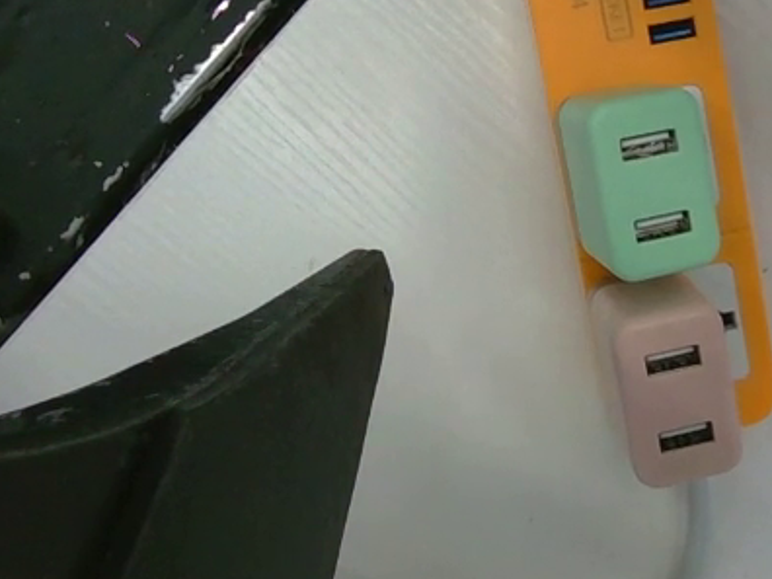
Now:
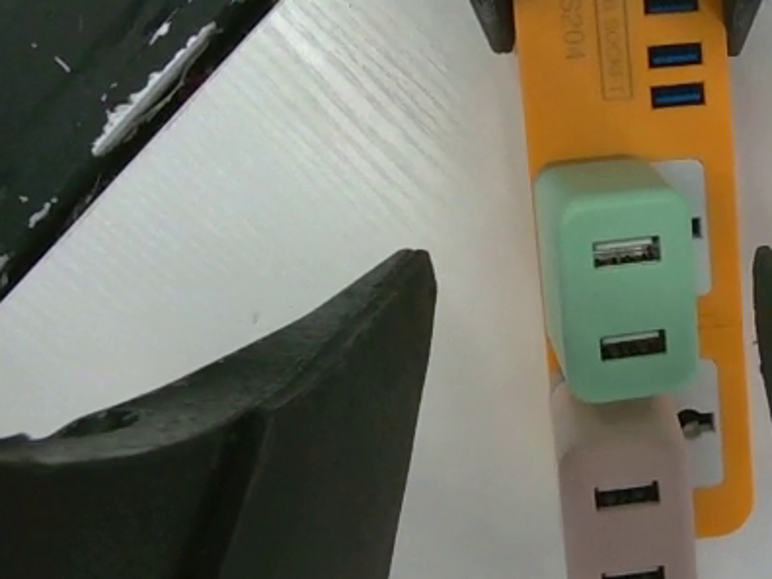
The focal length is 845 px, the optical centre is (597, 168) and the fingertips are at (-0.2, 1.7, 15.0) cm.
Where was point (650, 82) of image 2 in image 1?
[647, 22]
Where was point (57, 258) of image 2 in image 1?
[127, 218]
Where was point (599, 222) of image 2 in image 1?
[623, 121]
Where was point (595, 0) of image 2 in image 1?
out of view
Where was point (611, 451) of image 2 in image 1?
[654, 324]
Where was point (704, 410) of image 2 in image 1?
[726, 309]
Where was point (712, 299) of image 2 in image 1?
[724, 207]
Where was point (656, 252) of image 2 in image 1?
[673, 144]
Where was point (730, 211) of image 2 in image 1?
[729, 136]
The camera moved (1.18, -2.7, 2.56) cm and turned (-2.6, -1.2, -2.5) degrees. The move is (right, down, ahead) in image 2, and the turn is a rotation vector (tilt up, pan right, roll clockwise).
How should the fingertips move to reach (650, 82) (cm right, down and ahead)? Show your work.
In image 1: (647, 22)
Lens distortion: small
With the camera's turn undone = (647, 22) rotated by (2.6, 1.2, 2.5) degrees = (673, -15)
Disparity in y = -15 - 82 = -97 px
Pixels from centre = -15 - 168 = -183 px
Depth = (focal length · move down - pixels from centre · move ahead) / disparity = (845 · (-2.7) - (-183) · 2.56) / (-97) = (-2281.5 - (-468.48)) / (-97) = -1813.02 / (-97) = 18.7 cm
Right of the camera = (x - centre x) · depth / focal length = (650 - 597) · 18.7 / 845 = 1.2 cm
Down from the camera = (y - centre y) · depth / focal length = (82 - 168) · 18.7 / 845 = -1.9 cm
From the fingertips = (right, down, depth) - fingertips = (1.2, -1.9, 18.7) - (-0.2, 1.7, 15.0) = (1.4, -3.6, 3.7) cm
Would the fingertips close on that exact spot? no
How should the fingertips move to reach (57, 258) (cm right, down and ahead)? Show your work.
In image 1: (127, 218)
Lens distortion: small
With the camera's turn undone = (127, 218) rotated by (2.6, 1.2, 2.5) degrees = (150, 159)
Disparity in y = 159 - 258 = -99 px
Pixels from centre = 159 - 168 = -9 px
Depth = (focal length · move down - pixels from centre · move ahead) / disparity = (845 · (-2.7) - (-9) · 2.56) / (-99) = (-2281.5 - (-23.04)) / (-99) = -2258.46 / (-99) = 22.8 cm
Right of the camera = (x - centre x) · depth / focal length = (57 - 597) · 22.8 / 845 = -14.6 cm
Down from the camera = (y - centre y) · depth / focal length = (258 - 168) · 22.8 / 845 = 2.4 cm
From the fingertips = (right, down, depth) - fingertips = (-14.6, 2.4, 22.8) - (-0.2, 1.7, 15.0) = (-14.4, 0.7, 7.8) cm
Would the fingertips close on that exact spot? no
